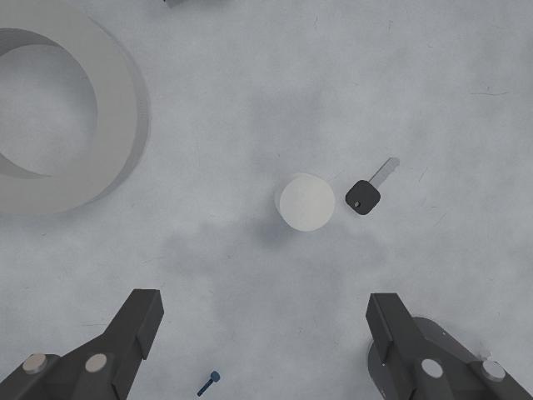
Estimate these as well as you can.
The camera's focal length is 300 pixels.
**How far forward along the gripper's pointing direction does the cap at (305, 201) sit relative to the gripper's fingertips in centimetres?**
8.6

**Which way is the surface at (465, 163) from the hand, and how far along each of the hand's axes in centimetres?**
14.1 to the right, 0.0 up, 12.9 forward

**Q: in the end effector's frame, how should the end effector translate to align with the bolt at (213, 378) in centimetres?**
3.7 to the left, 13.3 down

